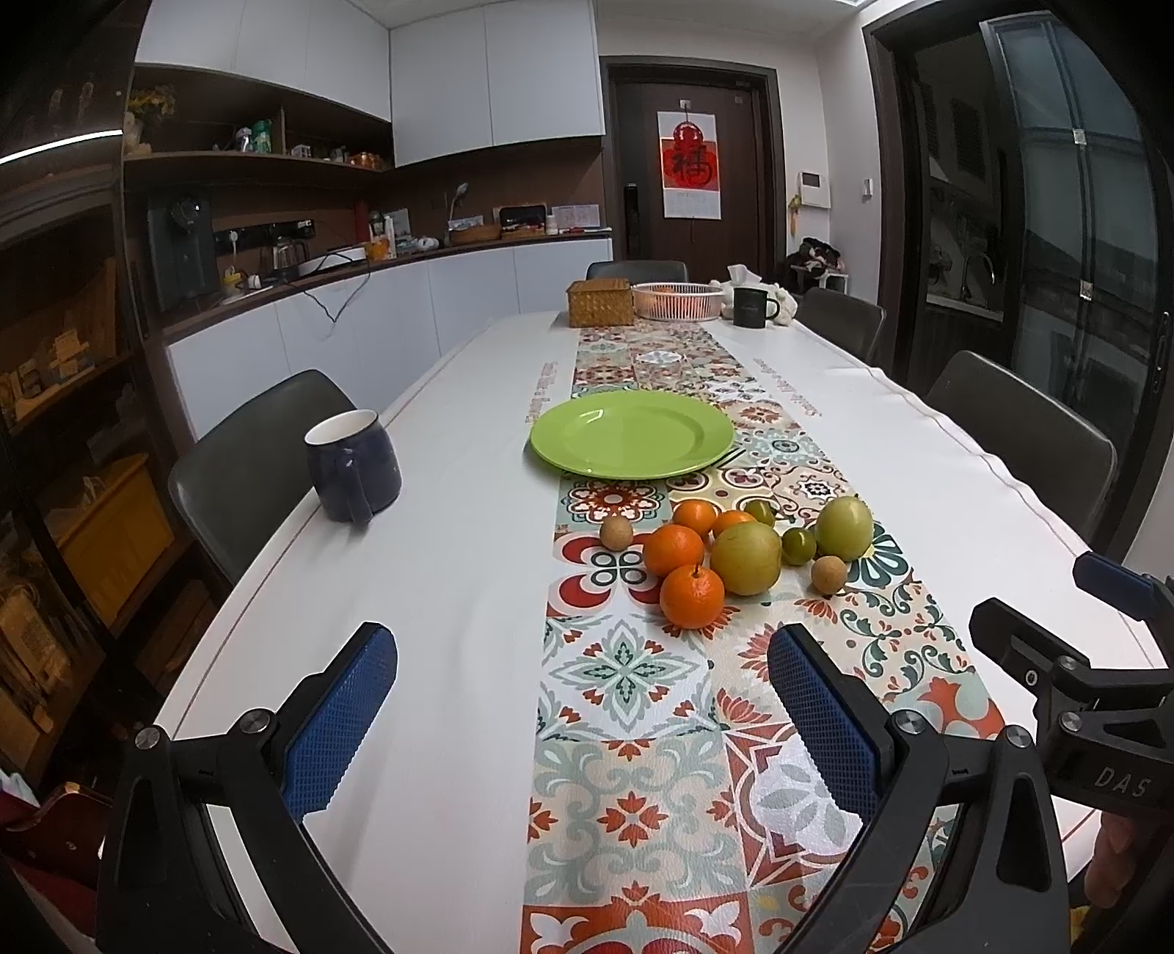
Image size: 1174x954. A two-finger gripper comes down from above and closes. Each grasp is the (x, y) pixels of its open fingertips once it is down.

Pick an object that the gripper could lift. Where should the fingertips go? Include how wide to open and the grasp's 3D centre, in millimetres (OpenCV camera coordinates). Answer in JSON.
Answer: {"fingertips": [[797, 593], [853, 574]], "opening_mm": 55, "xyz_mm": [175, 60, 285]}

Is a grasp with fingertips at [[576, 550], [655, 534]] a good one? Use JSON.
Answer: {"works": true}

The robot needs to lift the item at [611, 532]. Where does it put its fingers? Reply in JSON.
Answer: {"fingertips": [[588, 543], [645, 541]]}

